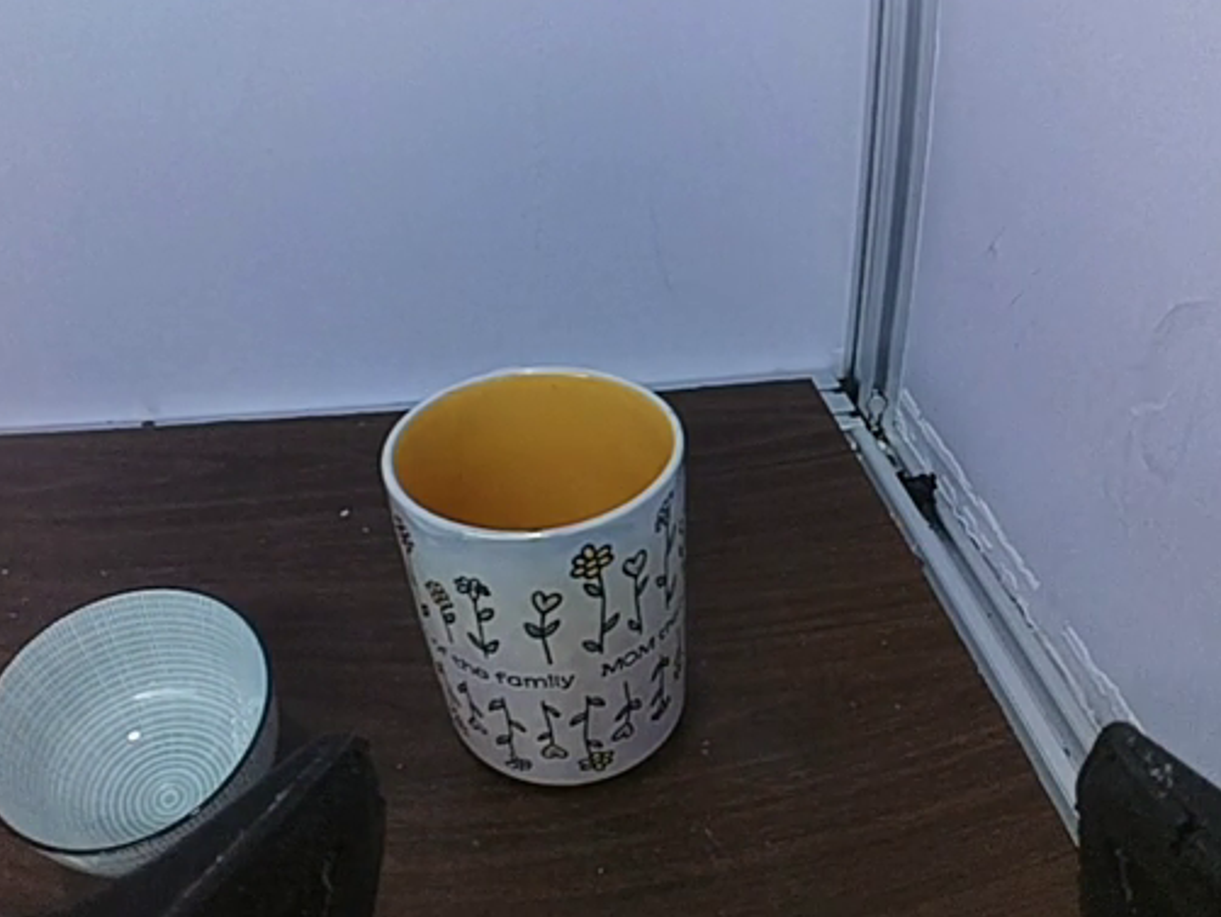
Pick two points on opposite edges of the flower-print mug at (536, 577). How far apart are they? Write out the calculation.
Real size ≈ 7.9 cm
Endpoints: (409, 577), (682, 577)
Size in the image = 682 - 409 = 273 px
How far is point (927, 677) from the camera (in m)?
0.299
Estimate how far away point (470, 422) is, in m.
0.259
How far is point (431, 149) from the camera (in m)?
0.437
